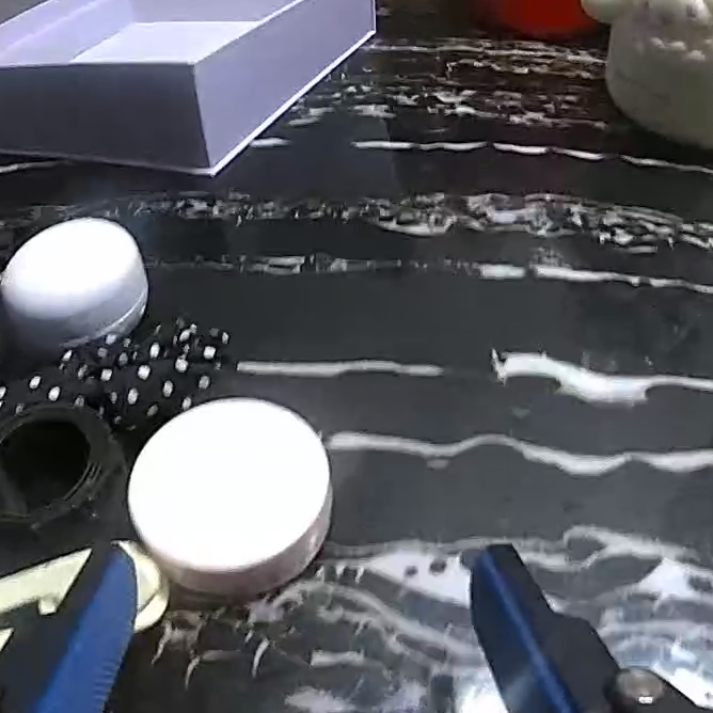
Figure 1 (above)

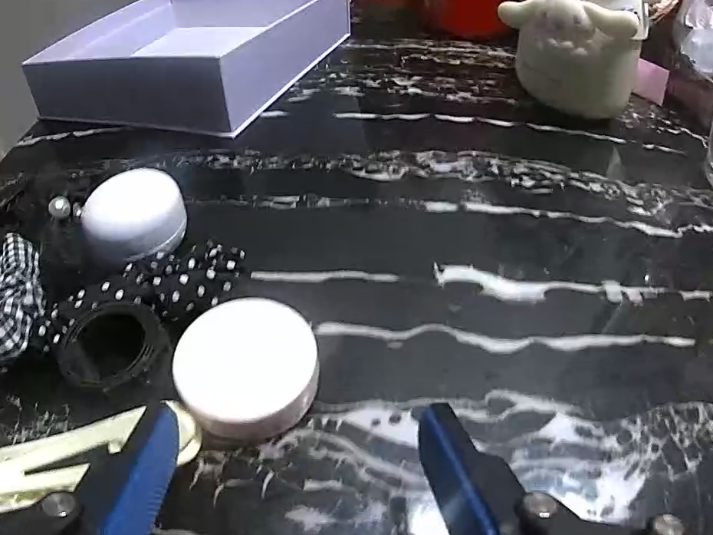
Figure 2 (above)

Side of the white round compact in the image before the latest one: left.
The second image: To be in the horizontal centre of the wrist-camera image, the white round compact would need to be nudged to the right.
